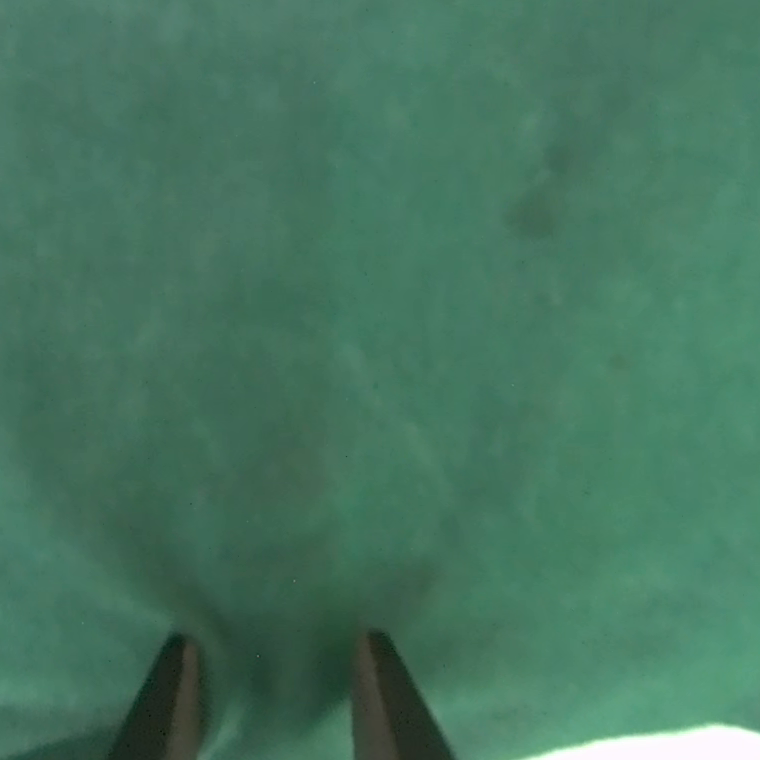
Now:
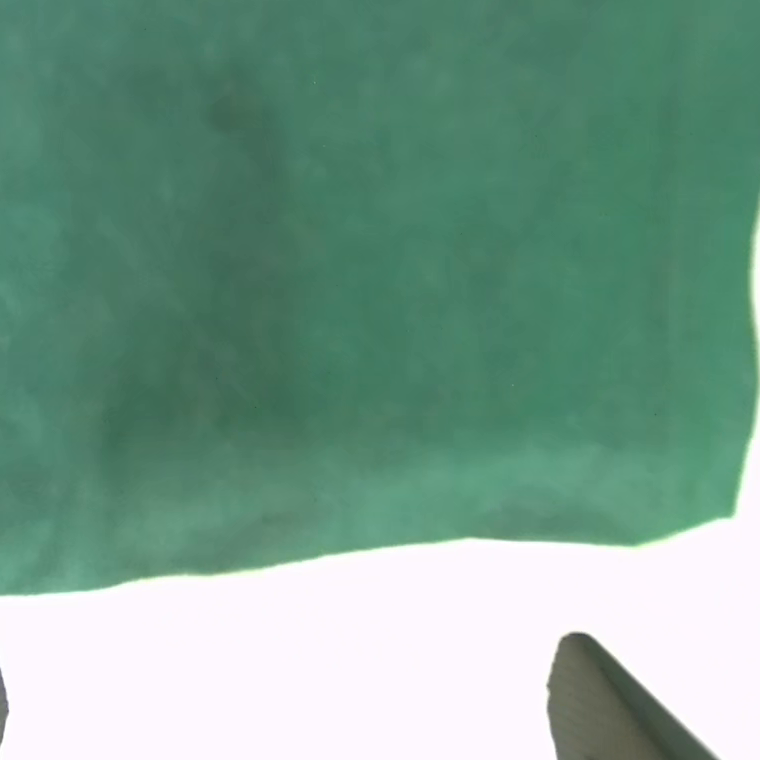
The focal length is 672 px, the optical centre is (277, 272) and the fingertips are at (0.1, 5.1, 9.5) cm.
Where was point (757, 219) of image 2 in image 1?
out of view
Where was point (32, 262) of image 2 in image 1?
[249, 398]
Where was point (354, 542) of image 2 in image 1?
[590, 735]
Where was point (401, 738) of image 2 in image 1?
out of view
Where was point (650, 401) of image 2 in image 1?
out of view
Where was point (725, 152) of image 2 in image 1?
out of view
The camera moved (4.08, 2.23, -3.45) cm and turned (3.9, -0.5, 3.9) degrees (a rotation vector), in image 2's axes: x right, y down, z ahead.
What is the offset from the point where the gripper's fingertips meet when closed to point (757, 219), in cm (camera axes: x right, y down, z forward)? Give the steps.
Same point in image 1: out of view, so can't triangulate
Estimated depth ≈ 13.8 cm
Right of the camera = (x − centre x) × depth / focal length = (757 − 277) × 13.8 / 672 = 9.9 cm
Down from the camera = (y − centre y) × depth / focal length = (219 − 272) × 13.8 / 672 = -1.1 cm
Offset = (right, down, depth) − fingertips = (9.9, -1.1, 13.8) − (0.1, 5.1, 9.5) = (9.8, -6.2, 4.3) cm
Between the fingers? no
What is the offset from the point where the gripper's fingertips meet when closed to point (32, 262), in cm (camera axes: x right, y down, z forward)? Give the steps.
Same point in image 1: (249, 398)
Lens distortion: small
Corrected for the turn = (249, 398) rotated by (-3.9, 0.5, -3.9) degrees = (265, 447)
Parallax in x = 265 − 32 = 233 px
Pixels from centre = 265 − 277 = -12 px
Depth = (focal length × move right − pixels from centre × move ahead) / parallax = (672 × 4.08 − (-12) × (-3.45)) / 233 = (2741.76 − 41.4) / 233 = 2700.36 / 233 = 11.6 cm
Right of the camera = (x − centre x) × depth / focal length = (32 − 277) × 11.6 / 672 = -4.2 cm
Down from the camera = (y − centre y) × depth / focal length = (262 − 272) × 11.6 / 672 = -0.2 cm
Offset = (right, down, depth) − fingertips = (-4.2, -0.2, 11.6) − (0.1, 5.1, 9.5) = (-4.3, -5.3, 2.1) cm
Between the fingers? no
